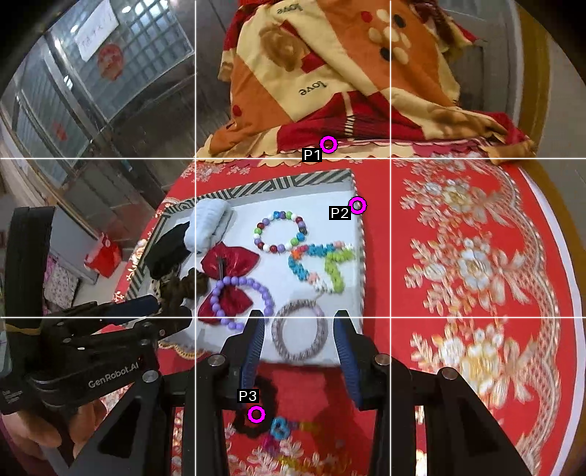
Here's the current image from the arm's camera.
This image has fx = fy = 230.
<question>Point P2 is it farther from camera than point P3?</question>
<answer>Yes</answer>
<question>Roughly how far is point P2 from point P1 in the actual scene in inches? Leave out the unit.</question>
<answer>7.7</answer>
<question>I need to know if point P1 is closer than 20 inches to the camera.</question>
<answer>Yes</answer>
